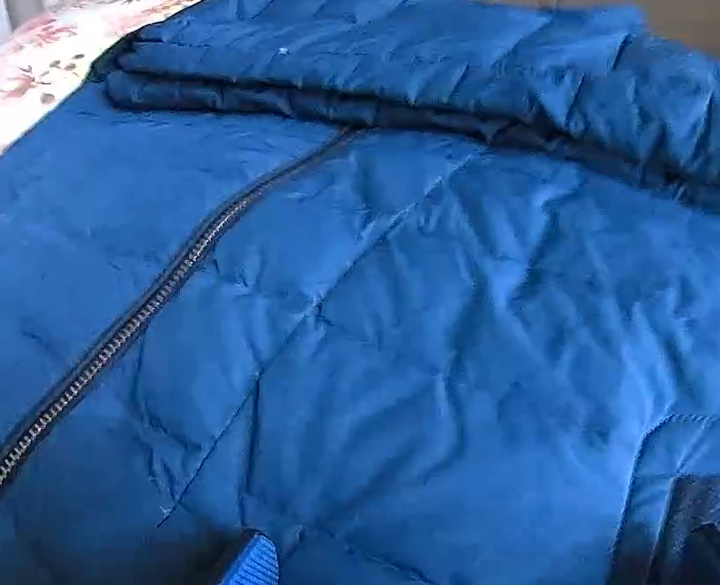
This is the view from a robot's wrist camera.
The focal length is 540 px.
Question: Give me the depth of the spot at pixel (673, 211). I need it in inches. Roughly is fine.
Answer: 7

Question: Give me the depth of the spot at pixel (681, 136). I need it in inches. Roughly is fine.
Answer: 7

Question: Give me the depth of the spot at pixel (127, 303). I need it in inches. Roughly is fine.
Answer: 7

